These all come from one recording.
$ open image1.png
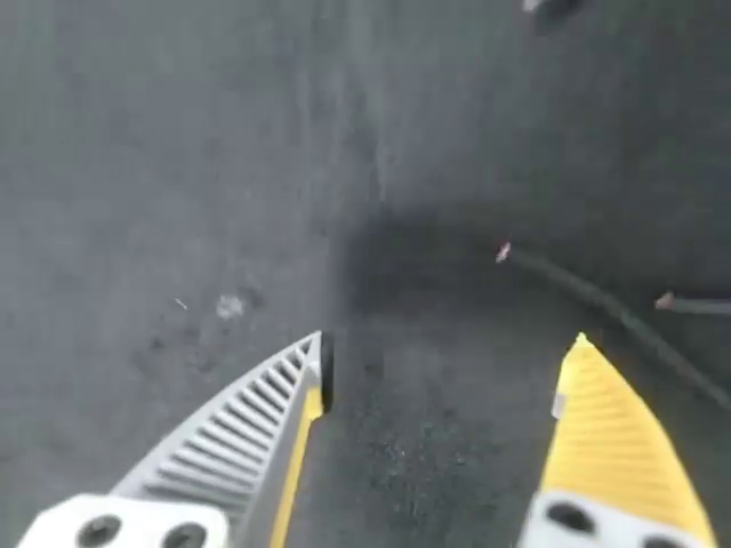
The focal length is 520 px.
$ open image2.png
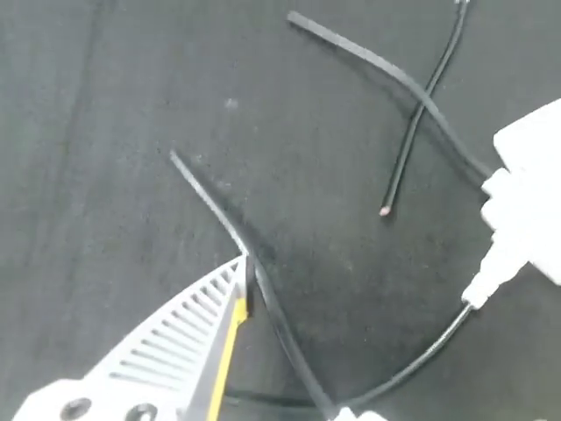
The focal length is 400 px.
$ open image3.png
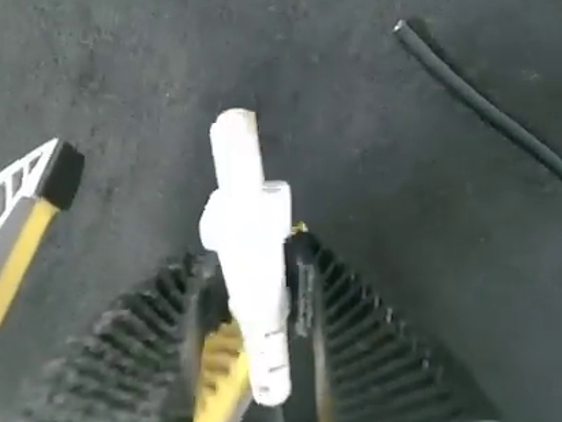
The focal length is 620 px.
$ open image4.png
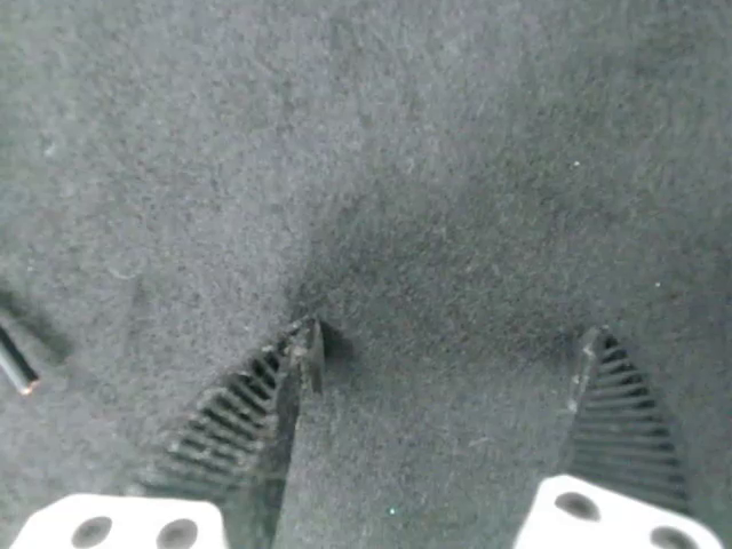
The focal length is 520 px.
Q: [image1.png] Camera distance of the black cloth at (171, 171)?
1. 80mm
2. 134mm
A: 2
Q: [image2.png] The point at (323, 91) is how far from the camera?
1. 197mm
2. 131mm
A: 1
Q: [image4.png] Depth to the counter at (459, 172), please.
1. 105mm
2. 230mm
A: 1
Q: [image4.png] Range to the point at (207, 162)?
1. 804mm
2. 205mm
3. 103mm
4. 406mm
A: 3
